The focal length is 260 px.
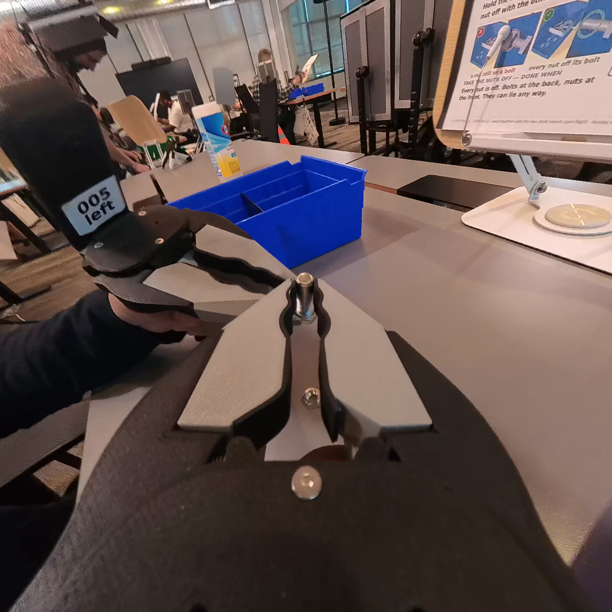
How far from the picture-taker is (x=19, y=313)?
2186 mm

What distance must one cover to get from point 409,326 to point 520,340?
0.094 metres

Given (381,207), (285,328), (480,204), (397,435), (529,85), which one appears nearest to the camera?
(397,435)

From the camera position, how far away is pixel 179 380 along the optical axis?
0.246ft

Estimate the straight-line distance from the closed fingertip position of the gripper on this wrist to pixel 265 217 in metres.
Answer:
0.206

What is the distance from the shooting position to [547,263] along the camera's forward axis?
29.7cm

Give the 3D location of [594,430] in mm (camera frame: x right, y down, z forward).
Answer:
(198, 85, 176)

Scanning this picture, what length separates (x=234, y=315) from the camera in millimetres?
156

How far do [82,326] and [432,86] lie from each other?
97.1 cm

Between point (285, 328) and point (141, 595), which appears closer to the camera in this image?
point (141, 595)

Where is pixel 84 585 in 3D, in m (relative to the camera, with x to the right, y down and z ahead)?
(-0.033, 0.041, 0.038)

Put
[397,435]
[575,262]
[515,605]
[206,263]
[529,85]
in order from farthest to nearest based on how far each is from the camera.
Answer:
[575,262], [529,85], [206,263], [397,435], [515,605]

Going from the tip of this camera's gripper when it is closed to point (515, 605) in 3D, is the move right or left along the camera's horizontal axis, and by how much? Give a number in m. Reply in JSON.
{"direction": "right", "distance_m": 0.030}

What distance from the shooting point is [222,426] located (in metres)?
0.063

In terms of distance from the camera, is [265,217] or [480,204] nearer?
[265,217]

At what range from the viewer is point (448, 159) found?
261.8 cm

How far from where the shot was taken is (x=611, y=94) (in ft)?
0.686

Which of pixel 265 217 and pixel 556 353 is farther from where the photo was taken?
pixel 265 217

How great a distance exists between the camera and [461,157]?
2.608 m

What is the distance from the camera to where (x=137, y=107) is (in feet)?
4.585

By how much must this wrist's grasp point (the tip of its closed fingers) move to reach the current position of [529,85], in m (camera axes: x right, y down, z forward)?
(0.219, -0.201, 0.099)

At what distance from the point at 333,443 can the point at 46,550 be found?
1.099ft

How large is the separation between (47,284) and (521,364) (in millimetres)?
3569

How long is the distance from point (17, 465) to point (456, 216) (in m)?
0.766

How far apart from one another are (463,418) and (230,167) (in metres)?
0.972

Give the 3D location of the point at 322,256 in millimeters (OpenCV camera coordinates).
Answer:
(27, -79, 412)

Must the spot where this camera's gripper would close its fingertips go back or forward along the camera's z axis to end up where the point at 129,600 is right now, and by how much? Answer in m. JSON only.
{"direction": "back", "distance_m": 0.116}
